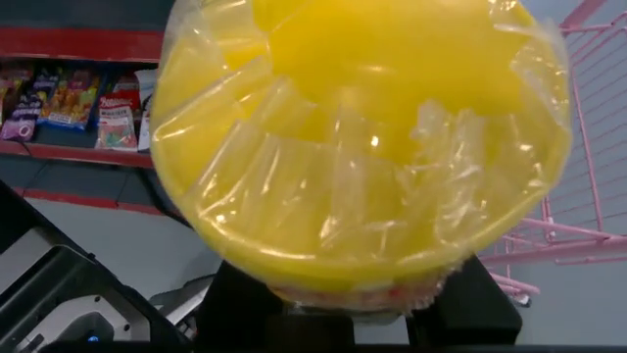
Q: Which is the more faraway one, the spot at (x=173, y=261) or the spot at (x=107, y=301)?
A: spot at (x=173, y=261)
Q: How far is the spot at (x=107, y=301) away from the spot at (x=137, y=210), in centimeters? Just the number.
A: 94.6
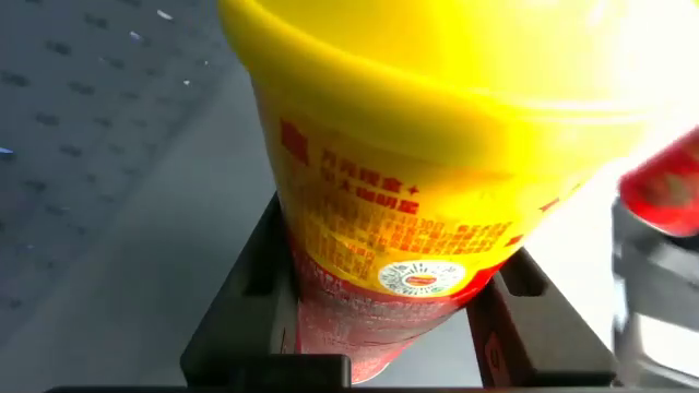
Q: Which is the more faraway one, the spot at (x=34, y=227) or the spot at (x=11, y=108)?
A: spot at (x=34, y=227)
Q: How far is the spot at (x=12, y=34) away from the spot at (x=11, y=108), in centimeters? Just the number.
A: 3.3
